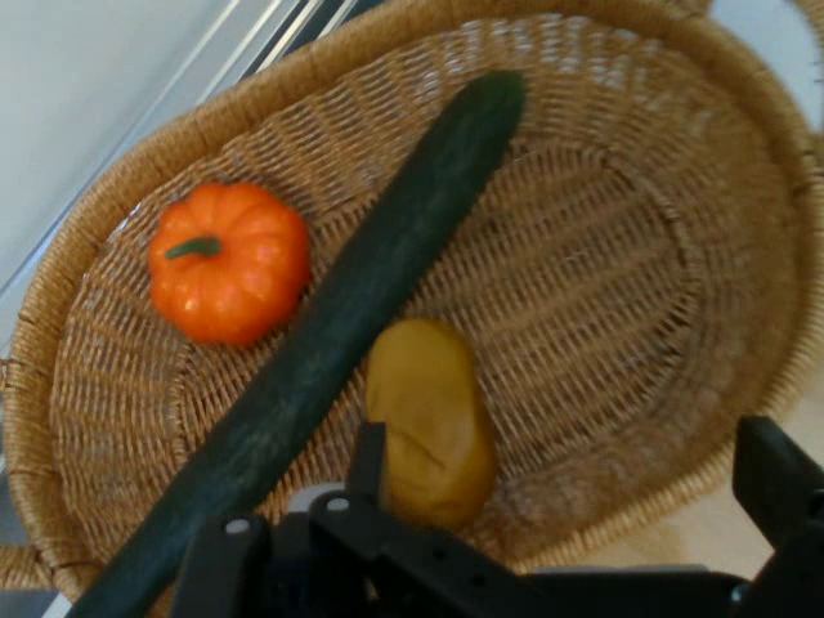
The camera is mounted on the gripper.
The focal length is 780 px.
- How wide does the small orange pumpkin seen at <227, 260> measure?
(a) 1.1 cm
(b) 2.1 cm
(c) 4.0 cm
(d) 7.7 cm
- (d) 7.7 cm
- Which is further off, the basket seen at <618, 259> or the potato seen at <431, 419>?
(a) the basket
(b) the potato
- (a) the basket
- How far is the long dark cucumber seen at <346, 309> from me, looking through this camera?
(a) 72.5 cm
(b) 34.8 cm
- (b) 34.8 cm
